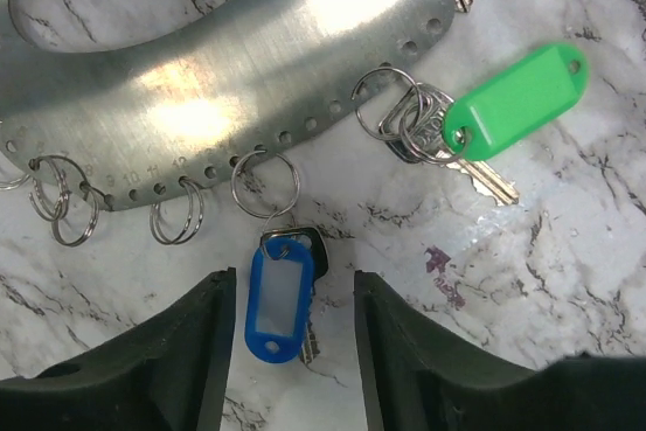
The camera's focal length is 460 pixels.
With respect to the gripper, is the grey metal plate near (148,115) located on the left or on the right?
Answer: left
so is the green key left of the tool tip or what
Yes or no?
Answer: no
tcp to the green key along the approach axis, how far
Answer: 4.3cm
